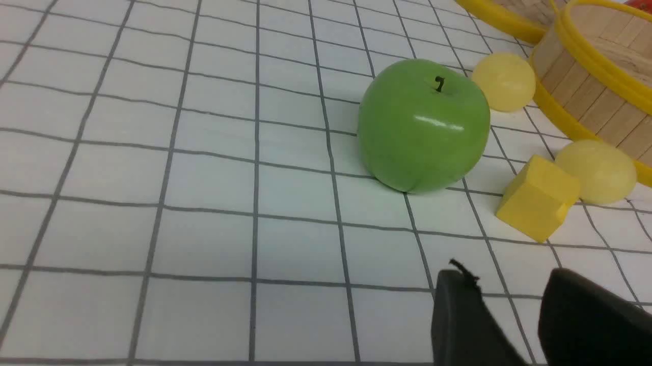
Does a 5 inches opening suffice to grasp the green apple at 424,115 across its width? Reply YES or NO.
YES.
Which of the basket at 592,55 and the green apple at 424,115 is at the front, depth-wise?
The green apple.
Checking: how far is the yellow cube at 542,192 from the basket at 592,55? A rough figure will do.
7 inches.
